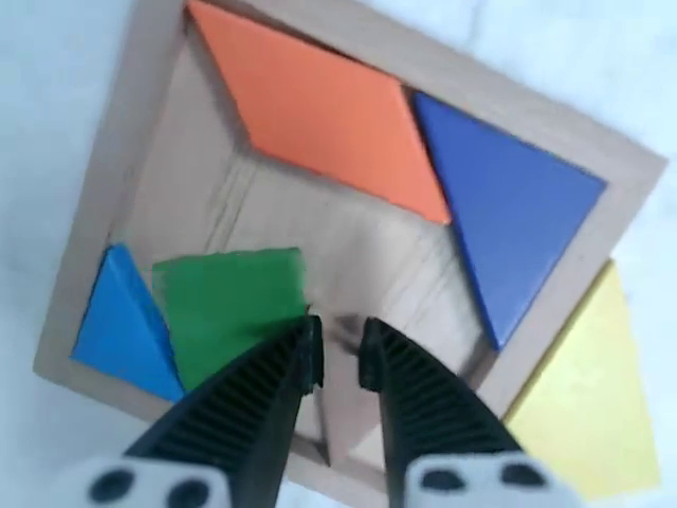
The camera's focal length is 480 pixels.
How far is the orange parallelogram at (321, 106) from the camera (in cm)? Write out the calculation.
Real size ≈ 2.5 cm
Endpoints: (298, 165), (342, 56)
Size in the image = √((342 − 298)² + (165 − 56)²) = 118 px
Distance = focal length × real size / size in the image = 480 × 2.5 / 118 = 10.2 cm
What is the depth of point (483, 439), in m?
0.082
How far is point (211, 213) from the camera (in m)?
0.119
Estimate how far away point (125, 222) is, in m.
0.122
